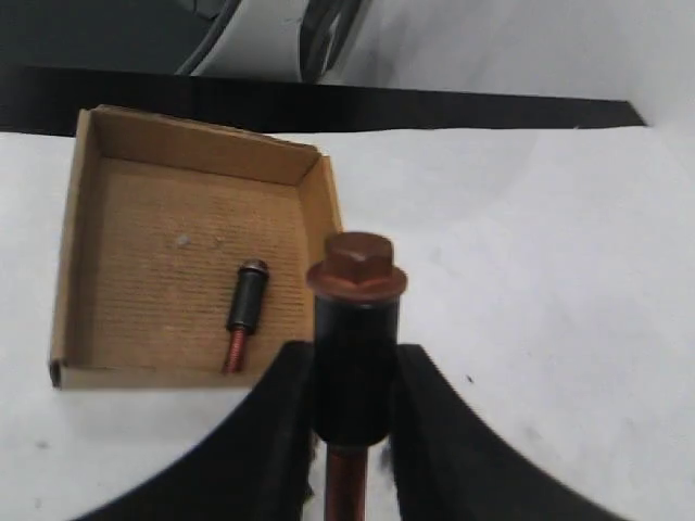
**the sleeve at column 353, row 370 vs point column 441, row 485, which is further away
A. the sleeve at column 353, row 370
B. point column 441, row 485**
A

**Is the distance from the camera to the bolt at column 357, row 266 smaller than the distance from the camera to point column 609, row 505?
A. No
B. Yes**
B

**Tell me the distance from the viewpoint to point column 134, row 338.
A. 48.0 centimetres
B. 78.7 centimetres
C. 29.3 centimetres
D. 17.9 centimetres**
C

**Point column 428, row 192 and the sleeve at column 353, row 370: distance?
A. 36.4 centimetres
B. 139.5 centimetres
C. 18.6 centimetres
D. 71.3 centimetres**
A

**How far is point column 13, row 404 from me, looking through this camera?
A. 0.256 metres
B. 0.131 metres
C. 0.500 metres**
A

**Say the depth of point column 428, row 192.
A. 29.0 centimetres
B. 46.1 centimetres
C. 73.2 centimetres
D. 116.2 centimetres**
B

